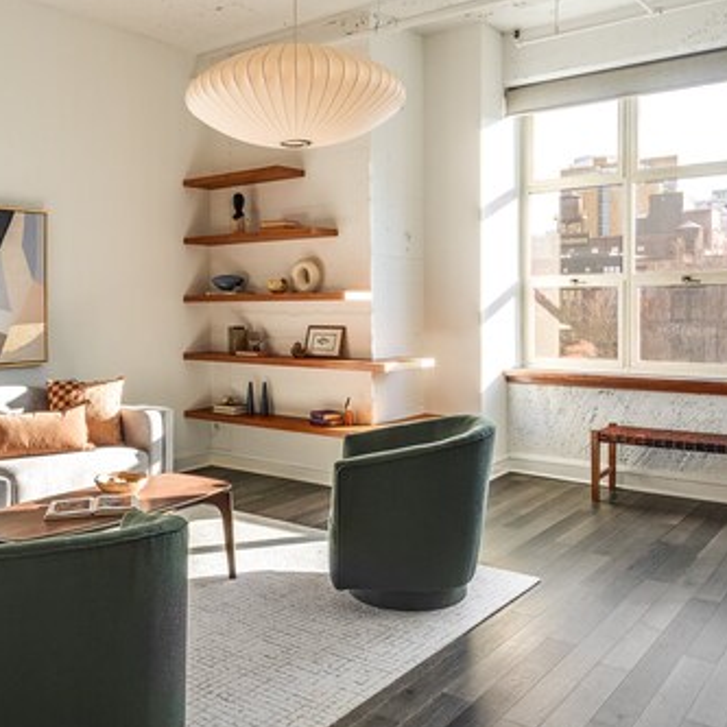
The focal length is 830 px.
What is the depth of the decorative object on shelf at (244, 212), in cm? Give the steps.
Opposite edges: (244, 191), (244, 233)
Real size ≈ 32.6 cm
Size in pixels = 233 − 191 = 42 px
Depth = focal length × real size ÷ size in pixels = 830 × 32.6 ÷ 42 = 644.2 cm
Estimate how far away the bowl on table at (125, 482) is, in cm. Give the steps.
Opposite edges: (95, 482), (147, 482)
Real size ≈ 24.3 cm
Size in pixels = 147 − 95 = 52 px
Depth = focal length × real size ÷ size in pixels = 830 × 24.3 ÷ 52 = 387.9 cm
